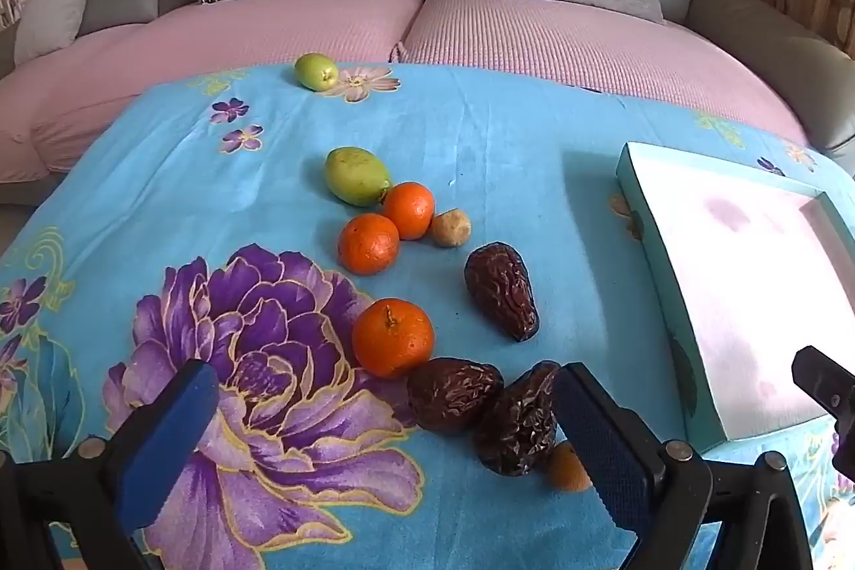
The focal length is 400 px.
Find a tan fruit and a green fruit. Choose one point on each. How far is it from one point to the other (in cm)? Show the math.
Tan fruit: at (452, 228), depth ≈ 23.6 cm
Green fruit: at (358, 177), depth ≈ 26.1 cm
Offset in the image plane ≈ 6.7 cm
Depth offset = 26.1 − 23.6 = 2.5 cm
Straight-line distance = √(offset in the image plane² + depth offset²) = √(6.7² + 2.5²) = 7.2 cm
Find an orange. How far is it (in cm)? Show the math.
Location: (394, 337)
Edges: (356, 356), (427, 316)
Size in the image = √((427 − 356)² + (356 − 316)²) = 81 px
True size ≈ 3.8 cm
Distance from the camera = focal length × true size / size in the image = 400 × 3.8 / 81 = 18.8 cm
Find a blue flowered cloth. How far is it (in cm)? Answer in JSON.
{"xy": [314, 512], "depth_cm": 14.4}
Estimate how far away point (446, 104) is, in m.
0.358
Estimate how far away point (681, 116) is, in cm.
35.5
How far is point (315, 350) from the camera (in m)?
0.200
